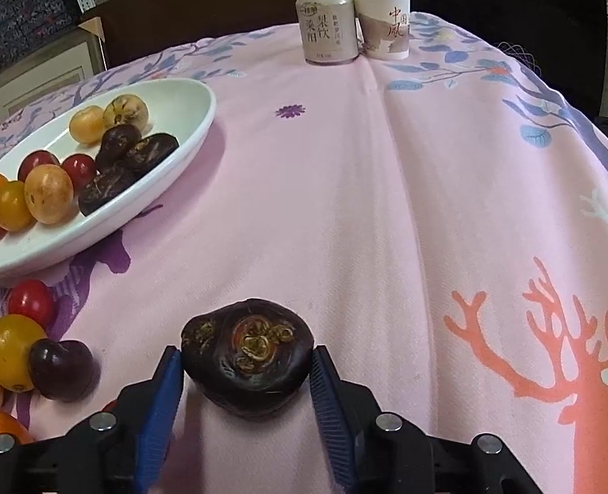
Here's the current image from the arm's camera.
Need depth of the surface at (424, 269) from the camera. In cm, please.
15.5
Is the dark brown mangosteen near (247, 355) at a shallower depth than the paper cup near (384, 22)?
yes
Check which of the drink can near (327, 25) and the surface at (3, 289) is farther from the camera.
drink can near (327, 25)
